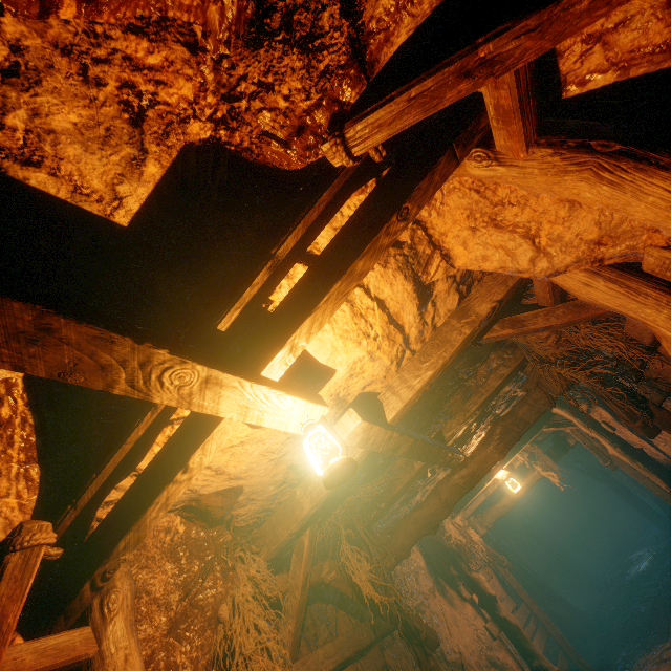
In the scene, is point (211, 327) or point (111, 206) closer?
point (111, 206)

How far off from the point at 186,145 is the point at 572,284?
262 centimetres

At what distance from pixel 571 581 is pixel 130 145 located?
2262cm

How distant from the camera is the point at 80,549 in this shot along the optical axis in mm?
2295

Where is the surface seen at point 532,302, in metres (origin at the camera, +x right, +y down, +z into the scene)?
(2.07, -0.35, 3.54)

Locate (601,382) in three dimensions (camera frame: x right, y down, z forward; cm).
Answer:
(264, 46, 333)

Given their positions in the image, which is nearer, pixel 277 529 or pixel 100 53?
pixel 100 53

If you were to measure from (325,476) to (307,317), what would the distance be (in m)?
0.92

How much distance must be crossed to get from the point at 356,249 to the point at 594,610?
59.8 feet

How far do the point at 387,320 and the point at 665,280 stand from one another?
1.81 m

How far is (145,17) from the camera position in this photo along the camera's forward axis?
121 centimetres

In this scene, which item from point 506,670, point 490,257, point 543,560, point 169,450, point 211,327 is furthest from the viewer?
point 543,560

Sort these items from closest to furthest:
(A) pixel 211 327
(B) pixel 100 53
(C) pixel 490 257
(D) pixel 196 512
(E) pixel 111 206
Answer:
(B) pixel 100 53 → (E) pixel 111 206 → (A) pixel 211 327 → (C) pixel 490 257 → (D) pixel 196 512

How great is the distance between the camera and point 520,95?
1514mm

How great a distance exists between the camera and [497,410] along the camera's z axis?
19.9 feet

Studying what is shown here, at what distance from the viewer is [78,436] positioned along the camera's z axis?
204 centimetres

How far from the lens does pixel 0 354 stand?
114cm

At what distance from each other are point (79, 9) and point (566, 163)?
2.03m

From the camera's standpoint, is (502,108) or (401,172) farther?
(401,172)

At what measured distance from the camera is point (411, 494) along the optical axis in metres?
6.18

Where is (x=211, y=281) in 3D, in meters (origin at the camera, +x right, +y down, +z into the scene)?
(-0.74, -0.32, 2.00)

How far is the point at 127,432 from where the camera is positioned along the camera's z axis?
6.20ft

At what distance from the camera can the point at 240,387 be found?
1.82 metres
